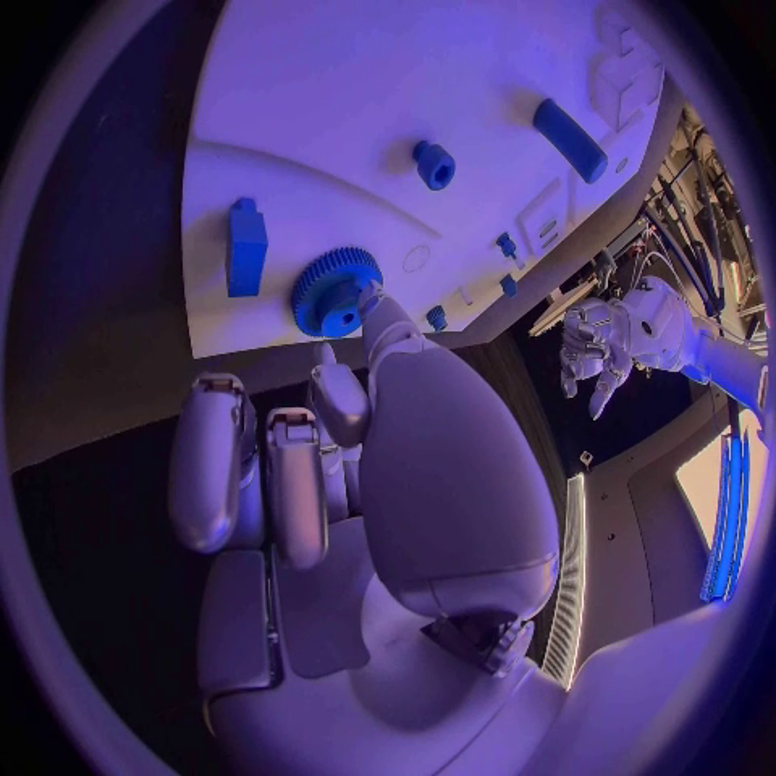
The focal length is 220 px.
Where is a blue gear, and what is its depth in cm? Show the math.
Pixel: (335, 291)
Edge pixels: (311, 335), (356, 247)
Apparent size = √((356 - 311)² + (335 - 247)²) = 99 px
True size ≈ 5.5 cm
Depth = focal length · true size / apparent size = 220 · 5.5 / 99 = 12.2 cm
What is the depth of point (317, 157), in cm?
5.6
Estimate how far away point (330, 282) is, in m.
0.114
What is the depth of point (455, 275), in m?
0.200
